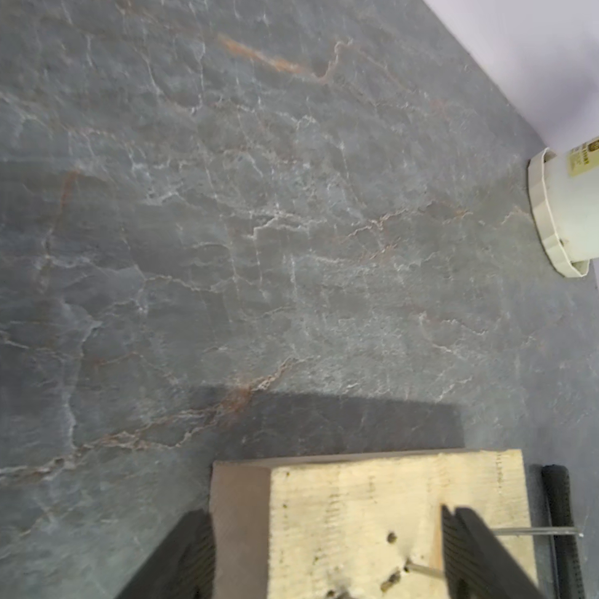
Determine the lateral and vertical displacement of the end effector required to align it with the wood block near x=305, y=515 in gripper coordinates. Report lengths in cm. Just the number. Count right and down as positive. [-0.5, 3.7]
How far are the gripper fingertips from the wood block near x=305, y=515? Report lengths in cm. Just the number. 5.0
